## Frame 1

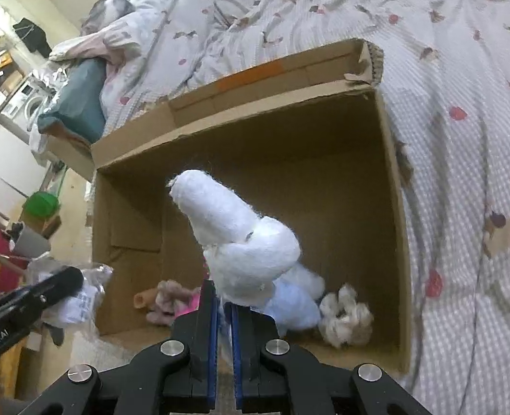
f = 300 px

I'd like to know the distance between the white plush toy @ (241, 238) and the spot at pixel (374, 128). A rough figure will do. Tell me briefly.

That's roughly 18 centimeters.

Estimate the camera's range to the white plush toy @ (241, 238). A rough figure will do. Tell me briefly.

I'd estimate 10 centimeters.

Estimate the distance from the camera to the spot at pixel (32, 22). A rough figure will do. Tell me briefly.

It's 206 centimeters away.

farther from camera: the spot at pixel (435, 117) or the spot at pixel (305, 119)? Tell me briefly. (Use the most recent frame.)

It would be the spot at pixel (435, 117).

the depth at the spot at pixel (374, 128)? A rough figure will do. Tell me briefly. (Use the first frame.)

It's roughly 22 centimeters from the lens.

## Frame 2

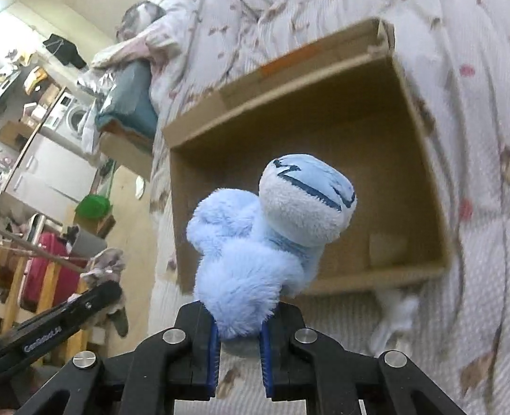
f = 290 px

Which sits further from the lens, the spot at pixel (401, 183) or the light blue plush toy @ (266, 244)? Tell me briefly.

The more distant is the spot at pixel (401, 183).

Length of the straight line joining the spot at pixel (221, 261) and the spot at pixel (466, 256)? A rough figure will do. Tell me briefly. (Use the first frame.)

About 24 centimeters apart.

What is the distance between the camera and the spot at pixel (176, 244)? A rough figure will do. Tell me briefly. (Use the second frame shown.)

About 34 centimeters from the camera.

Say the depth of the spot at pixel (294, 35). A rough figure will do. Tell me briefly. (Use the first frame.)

Its depth is about 55 centimeters.

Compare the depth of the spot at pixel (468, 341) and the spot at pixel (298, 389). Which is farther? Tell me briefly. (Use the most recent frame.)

the spot at pixel (468, 341)

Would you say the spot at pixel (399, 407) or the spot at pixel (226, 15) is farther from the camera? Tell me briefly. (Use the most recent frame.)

The spot at pixel (226, 15) is further away.

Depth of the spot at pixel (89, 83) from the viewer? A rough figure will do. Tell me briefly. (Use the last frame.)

The depth is 80 centimeters.

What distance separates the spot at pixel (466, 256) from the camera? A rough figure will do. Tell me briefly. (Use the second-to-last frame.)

Depth: 22 centimeters.

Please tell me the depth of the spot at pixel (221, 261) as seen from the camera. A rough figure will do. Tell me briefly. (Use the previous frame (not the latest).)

About 10 centimeters from the camera.

